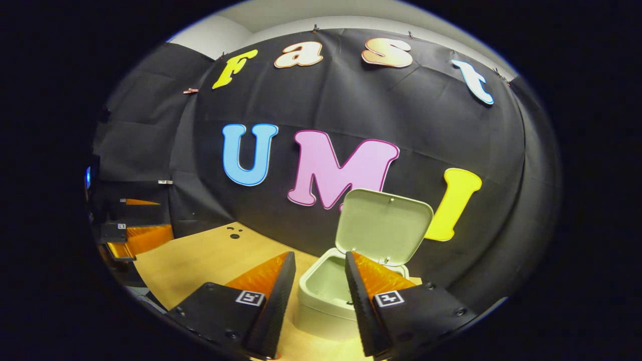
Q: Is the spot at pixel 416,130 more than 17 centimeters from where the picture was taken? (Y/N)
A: Y
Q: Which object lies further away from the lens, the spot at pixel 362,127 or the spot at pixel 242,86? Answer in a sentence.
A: The spot at pixel 242,86 sits farther back.
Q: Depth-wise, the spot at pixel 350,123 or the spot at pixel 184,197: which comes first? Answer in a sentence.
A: I'd say the spot at pixel 350,123.
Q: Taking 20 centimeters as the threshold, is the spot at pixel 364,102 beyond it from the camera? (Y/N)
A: Y
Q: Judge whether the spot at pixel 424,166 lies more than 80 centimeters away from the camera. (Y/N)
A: N
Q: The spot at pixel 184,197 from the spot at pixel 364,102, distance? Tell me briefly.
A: Somewhere around 109.3 centimeters.
